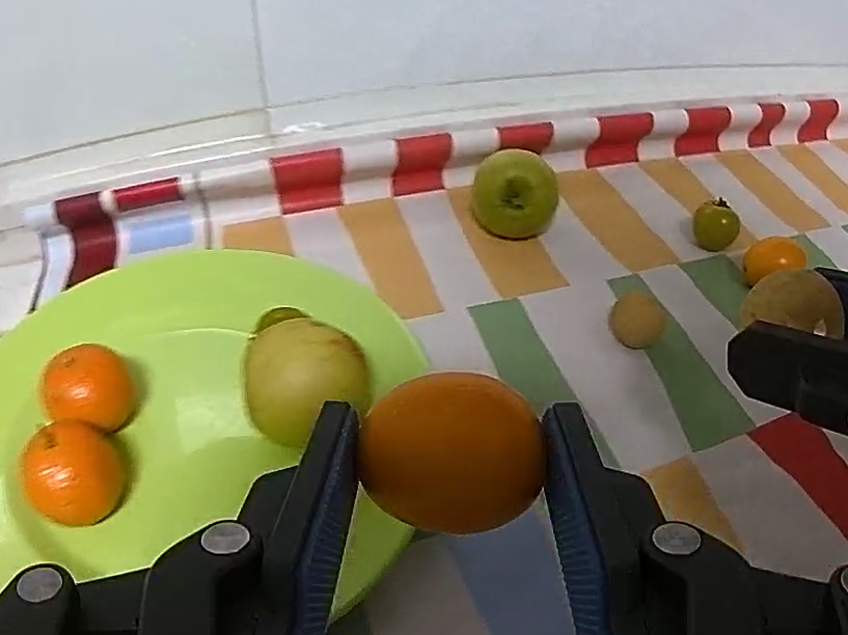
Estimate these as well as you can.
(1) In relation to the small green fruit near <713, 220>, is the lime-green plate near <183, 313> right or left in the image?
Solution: left
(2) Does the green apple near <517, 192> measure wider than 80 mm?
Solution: no
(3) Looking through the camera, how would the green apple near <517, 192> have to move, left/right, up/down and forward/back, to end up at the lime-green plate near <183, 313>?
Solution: left by 167 mm / down by 63 mm / back by 48 mm
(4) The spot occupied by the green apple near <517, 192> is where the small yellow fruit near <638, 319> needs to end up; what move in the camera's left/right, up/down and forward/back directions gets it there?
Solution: left by 51 mm / up by 63 mm / forward by 57 mm
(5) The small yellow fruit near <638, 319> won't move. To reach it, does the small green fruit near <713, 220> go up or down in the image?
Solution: down
